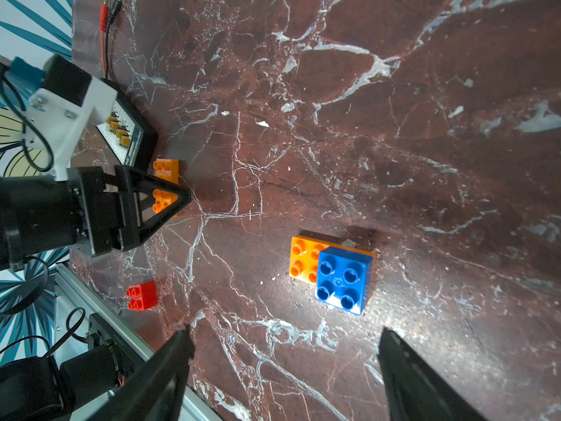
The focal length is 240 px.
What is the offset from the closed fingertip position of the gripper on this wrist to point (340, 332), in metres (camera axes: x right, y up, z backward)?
(0.045, -0.040, -0.090)

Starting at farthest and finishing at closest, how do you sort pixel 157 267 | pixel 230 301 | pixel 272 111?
1. pixel 157 267
2. pixel 230 301
3. pixel 272 111

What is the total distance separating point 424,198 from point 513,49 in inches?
3.28

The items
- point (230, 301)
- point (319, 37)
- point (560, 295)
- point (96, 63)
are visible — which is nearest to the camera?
point (560, 295)

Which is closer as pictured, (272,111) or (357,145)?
(357,145)

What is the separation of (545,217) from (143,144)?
36.2 cm

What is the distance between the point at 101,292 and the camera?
424mm

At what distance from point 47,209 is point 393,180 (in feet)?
0.823

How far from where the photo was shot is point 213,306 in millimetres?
265

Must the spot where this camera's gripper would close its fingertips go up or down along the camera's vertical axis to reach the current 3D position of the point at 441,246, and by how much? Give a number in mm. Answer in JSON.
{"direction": "up", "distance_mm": 29}

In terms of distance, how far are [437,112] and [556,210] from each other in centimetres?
7.5

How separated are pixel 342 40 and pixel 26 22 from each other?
2.008 ft

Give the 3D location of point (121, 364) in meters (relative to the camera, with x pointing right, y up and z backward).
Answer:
(-0.242, -0.218, -0.367)

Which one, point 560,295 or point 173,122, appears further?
point 173,122

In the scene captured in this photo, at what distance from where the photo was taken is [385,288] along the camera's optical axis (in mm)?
165

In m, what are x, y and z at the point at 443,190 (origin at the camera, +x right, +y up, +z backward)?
(0.100, 0.012, -0.143)

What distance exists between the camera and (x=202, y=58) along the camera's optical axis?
25.1 centimetres

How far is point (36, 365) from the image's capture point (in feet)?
1.006

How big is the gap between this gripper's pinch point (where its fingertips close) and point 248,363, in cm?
17.6

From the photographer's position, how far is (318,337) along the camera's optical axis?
0.196 m

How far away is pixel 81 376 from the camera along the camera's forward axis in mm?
331

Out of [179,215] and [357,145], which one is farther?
[179,215]

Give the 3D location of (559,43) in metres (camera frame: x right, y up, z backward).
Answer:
(0.138, 0.077, -0.114)

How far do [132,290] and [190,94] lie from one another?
0.801 ft

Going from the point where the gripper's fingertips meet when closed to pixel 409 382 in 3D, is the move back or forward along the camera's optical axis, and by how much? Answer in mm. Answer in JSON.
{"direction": "back", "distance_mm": 22}

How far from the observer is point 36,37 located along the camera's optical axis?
44.6 centimetres

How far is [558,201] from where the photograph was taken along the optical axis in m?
0.118
